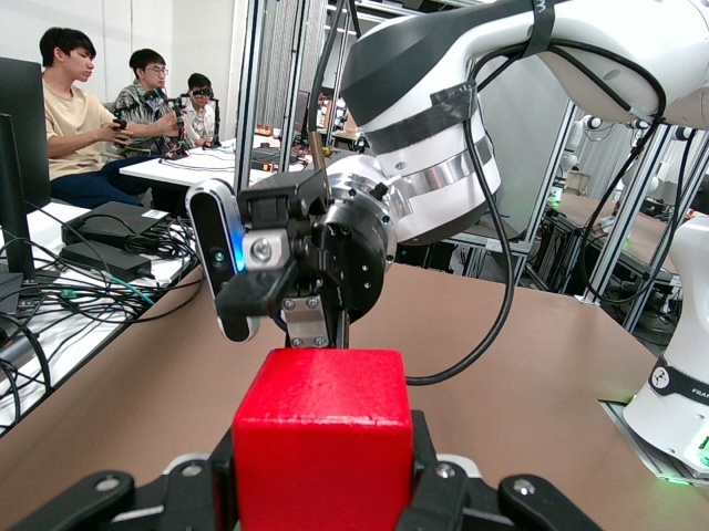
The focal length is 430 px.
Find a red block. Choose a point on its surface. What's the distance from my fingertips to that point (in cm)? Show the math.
Where the fingertips would meet: at (331, 432), depth ≈ 16.4 cm
Red block: at (324, 431), depth ≈ 12.6 cm
Forward = object depth - fingertip depth = 12.6 - 16.4 = -3.8 cm
Right of the fingertips ≈ 0.0 cm
Down from the fingertips ≈ -1.5 cm
Distance = √(forward² + right² + down²) = √((-3.8)² + 0.0² + (-1.5)²) = 4.1 cm
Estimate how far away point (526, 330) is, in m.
1.18
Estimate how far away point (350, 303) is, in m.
0.27
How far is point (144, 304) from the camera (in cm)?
88.6
